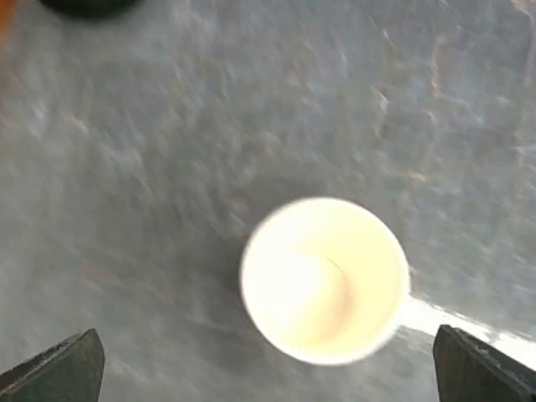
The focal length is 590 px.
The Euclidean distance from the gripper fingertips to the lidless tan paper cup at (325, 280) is 10 inches.
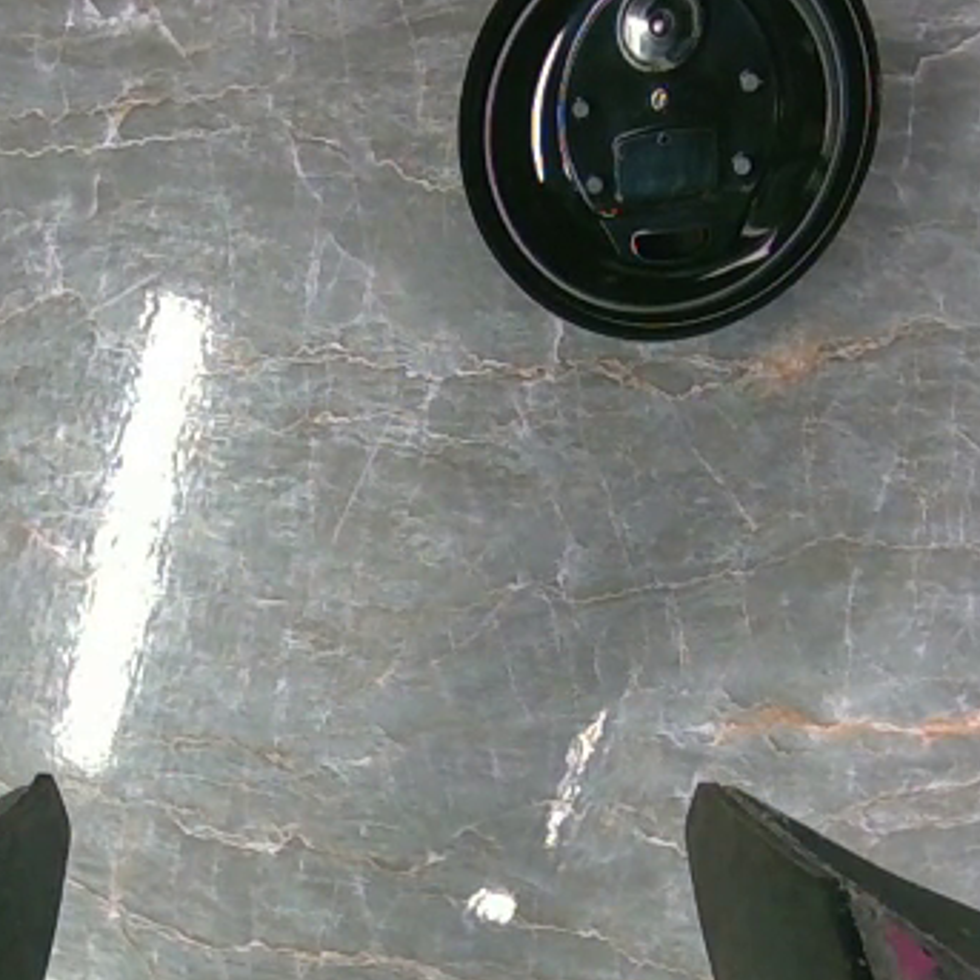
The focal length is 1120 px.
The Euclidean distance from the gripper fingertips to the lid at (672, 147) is 7 inches.
